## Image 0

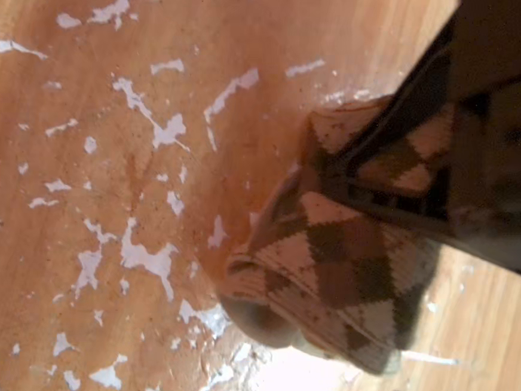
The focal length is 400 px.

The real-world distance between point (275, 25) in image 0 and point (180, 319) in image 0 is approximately 0.13 meters.
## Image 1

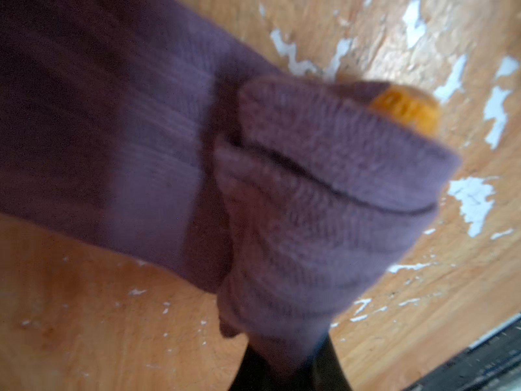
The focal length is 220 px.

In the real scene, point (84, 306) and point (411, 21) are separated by 0.17 meters, point to point.
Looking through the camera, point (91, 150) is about 0.07 meters away.
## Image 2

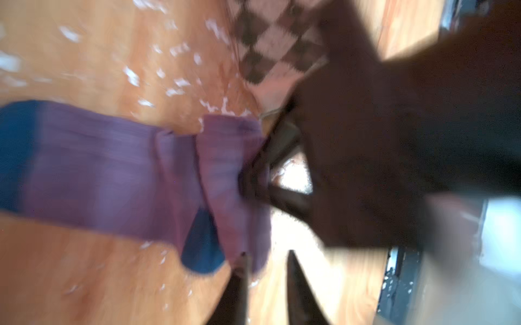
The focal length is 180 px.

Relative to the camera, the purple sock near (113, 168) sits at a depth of 0.13 meters.
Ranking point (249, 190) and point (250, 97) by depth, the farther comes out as point (250, 97).
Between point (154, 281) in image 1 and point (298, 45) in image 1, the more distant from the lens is point (154, 281) in image 1.
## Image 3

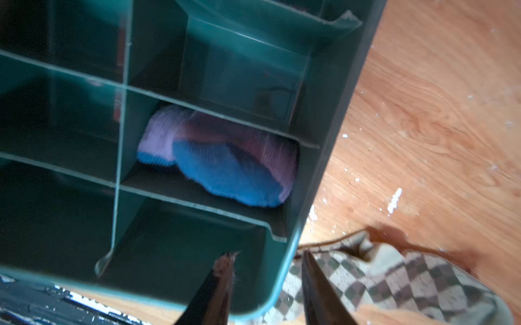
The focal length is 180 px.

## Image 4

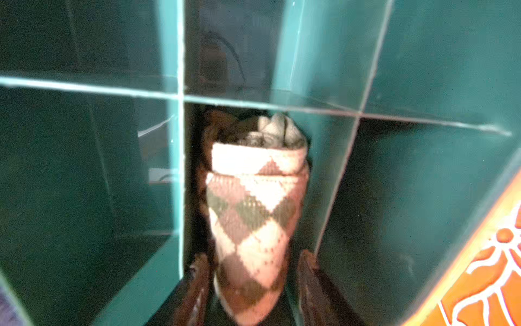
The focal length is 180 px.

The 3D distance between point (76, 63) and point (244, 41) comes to 0.09 meters.
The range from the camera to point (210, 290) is 0.10 meters.
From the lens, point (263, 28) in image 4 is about 0.11 meters away.
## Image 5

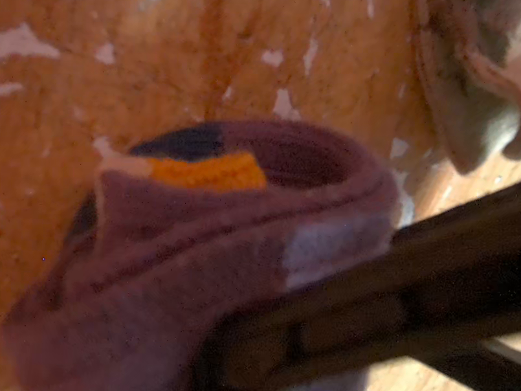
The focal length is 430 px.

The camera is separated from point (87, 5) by 0.07 meters.
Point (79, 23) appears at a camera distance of 0.07 meters.
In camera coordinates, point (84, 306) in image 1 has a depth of 0.12 meters.
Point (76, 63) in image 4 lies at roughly 0.10 meters from the camera.
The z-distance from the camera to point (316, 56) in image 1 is 0.06 meters.
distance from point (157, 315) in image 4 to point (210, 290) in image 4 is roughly 0.04 meters
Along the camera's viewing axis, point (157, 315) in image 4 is 0.06 meters out.
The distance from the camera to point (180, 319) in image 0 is 0.17 meters.
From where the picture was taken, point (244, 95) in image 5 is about 0.09 meters away.
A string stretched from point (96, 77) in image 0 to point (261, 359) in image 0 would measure 0.14 meters.
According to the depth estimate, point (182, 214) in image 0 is 0.17 meters from the camera.
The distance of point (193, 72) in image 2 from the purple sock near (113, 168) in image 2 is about 0.09 meters.
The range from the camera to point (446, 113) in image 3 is 0.18 meters.
